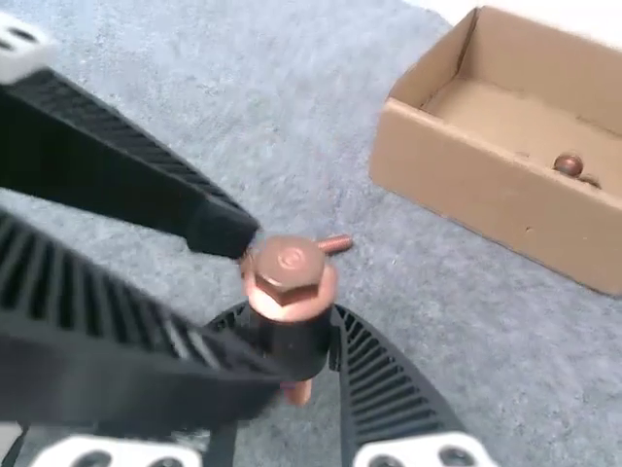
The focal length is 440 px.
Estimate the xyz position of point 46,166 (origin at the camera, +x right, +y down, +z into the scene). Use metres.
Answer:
(-0.060, -0.015, 0.097)

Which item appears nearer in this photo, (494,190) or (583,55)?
(494,190)

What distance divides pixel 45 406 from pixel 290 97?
357 mm

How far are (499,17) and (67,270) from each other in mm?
415

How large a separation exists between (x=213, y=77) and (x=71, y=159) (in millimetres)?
327

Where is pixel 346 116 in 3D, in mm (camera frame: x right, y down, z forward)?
(23, -102, 379)

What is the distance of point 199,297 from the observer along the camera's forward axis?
0.263m

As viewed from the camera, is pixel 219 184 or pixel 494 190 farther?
pixel 219 184

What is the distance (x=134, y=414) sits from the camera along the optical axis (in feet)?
0.223

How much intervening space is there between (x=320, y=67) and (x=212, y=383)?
1.285ft

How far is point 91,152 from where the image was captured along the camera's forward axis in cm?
9.6

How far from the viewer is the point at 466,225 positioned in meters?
0.314

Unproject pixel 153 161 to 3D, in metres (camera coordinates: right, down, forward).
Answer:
(-0.038, -0.016, 0.100)

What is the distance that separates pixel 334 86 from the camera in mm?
404

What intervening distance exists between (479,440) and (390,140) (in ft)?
0.623

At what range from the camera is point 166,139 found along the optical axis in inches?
13.48

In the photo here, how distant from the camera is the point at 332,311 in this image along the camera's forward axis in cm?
12.6

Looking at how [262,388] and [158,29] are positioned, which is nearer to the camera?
[262,388]

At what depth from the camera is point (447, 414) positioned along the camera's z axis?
0.084 metres

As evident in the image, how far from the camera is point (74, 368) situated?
0.201ft

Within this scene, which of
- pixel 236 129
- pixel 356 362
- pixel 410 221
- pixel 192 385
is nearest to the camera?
pixel 192 385

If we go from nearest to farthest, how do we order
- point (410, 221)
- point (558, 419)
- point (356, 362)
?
1. point (356, 362)
2. point (558, 419)
3. point (410, 221)

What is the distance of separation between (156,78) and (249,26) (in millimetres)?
123
